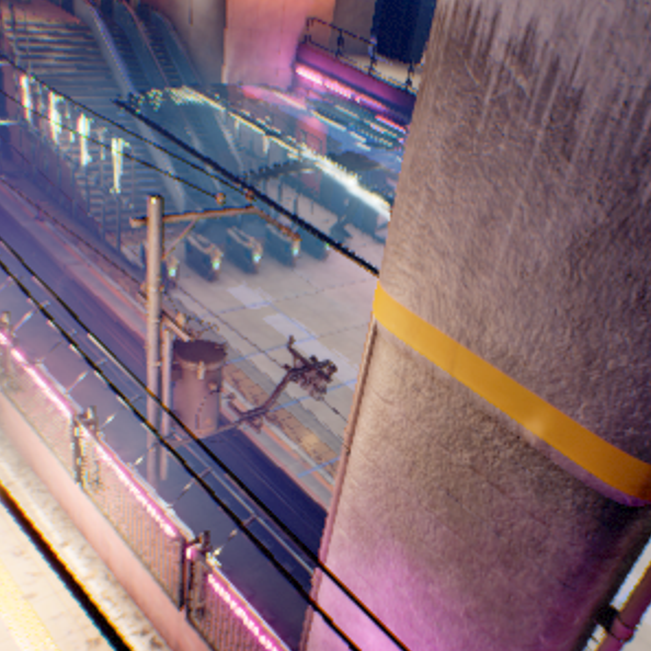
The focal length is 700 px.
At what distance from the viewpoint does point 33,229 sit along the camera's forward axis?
32142 mm

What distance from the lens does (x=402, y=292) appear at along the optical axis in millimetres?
6430

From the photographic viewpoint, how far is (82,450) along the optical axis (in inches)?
355

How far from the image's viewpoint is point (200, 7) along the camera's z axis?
37873 millimetres

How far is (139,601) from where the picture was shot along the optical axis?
29.4 ft

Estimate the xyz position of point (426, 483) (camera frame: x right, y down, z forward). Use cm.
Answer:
(102, 159, 675)

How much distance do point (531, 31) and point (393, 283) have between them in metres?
2.35

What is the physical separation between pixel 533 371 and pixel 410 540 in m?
2.65

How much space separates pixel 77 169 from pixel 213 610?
27.2 meters

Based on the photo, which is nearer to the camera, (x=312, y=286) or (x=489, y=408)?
(x=489, y=408)

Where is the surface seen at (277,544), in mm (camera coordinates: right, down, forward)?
(-1332, 6359, 19631)

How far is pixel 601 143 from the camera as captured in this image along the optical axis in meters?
4.71

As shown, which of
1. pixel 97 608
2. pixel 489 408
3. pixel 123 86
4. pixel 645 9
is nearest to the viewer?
pixel 97 608

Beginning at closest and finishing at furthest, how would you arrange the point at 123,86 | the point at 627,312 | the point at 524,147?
the point at 627,312, the point at 524,147, the point at 123,86

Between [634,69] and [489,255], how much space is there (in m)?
1.64

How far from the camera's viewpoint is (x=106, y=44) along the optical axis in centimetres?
3664

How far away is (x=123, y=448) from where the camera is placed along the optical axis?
2261 centimetres

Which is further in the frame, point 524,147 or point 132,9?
point 132,9

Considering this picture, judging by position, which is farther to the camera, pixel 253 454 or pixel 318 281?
pixel 318 281

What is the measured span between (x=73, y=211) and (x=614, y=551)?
31.8 metres

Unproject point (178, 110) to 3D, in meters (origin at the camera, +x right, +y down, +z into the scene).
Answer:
(-6.74, -9.88, 36.85)

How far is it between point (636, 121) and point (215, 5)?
117 feet

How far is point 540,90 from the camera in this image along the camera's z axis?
5011 mm
